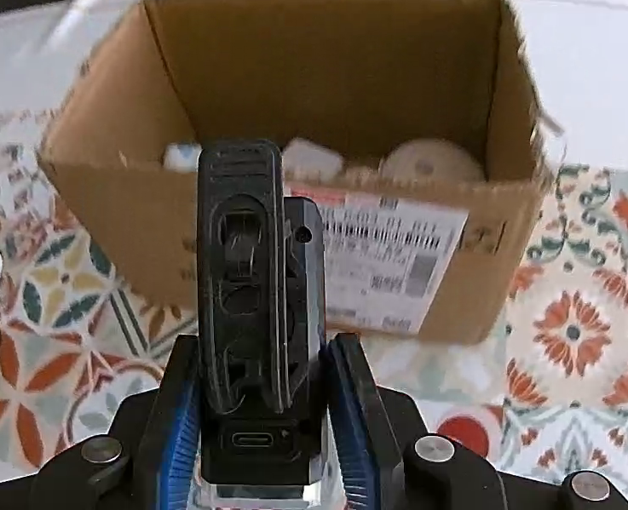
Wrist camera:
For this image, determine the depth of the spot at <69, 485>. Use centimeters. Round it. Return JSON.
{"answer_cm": 6}
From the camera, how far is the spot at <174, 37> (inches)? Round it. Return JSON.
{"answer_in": 13}
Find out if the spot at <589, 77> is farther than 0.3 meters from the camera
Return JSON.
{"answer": true}
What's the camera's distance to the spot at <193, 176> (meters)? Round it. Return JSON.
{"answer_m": 0.21}
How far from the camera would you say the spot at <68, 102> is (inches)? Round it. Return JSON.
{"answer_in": 10}
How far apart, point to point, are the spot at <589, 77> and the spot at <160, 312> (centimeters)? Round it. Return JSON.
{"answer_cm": 42}
